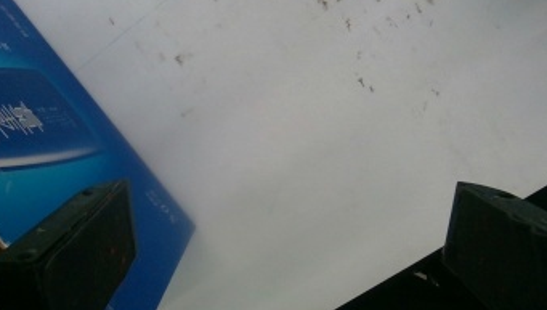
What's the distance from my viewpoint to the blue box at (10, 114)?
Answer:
173mm.
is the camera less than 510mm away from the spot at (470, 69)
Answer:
Yes.
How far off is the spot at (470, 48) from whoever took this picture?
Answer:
283mm.
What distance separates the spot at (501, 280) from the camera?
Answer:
76mm.
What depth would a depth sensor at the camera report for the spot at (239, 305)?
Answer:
315mm.
